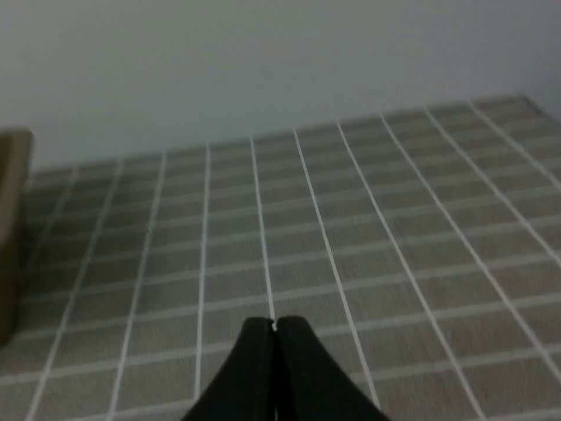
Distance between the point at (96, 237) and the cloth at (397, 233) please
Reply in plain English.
Just about 11.0 in.
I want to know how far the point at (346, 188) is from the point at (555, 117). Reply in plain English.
About 10.7 in.
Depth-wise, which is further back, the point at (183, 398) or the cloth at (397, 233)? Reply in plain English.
I think the cloth at (397, 233).
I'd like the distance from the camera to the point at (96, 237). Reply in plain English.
The point at (96, 237) sits about 19.7 in away.
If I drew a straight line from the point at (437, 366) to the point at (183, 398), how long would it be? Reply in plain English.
It's about 6.2 in.
